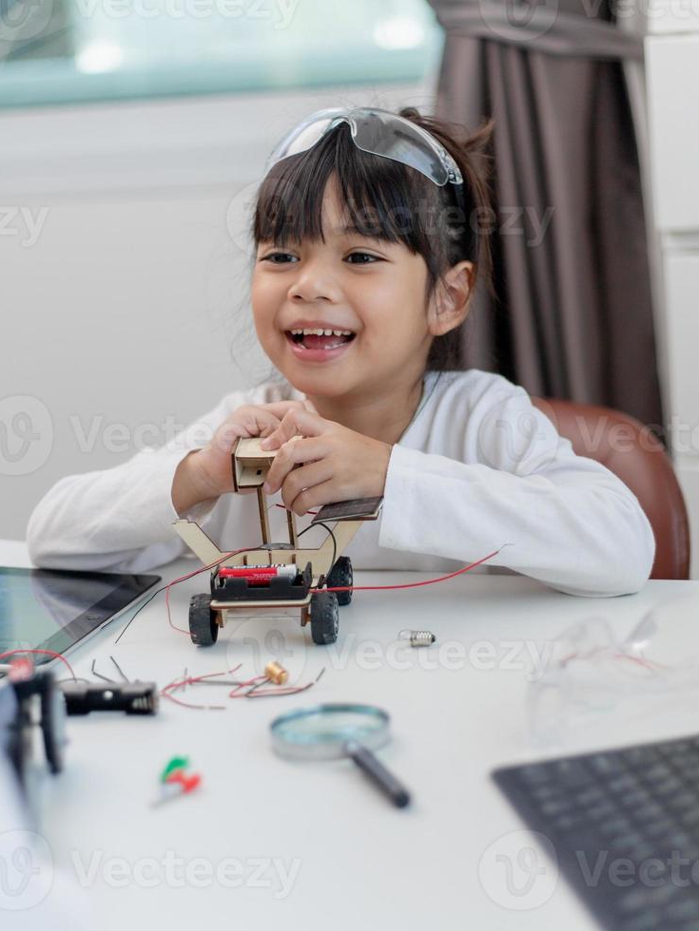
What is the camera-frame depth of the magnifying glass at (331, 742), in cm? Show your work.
Edge pixels: (269, 732), (411, 794)
Actual span across the view ≈ 9.8 cm
Apparent span = sqrt((411 - 269)^2 + (794 - 732)^2) = 155 px
Focal length ≈ 1170 px
Distance = focal length * actual span / apparent span = 1170 * 9.8 / 155 = 74.0 cm
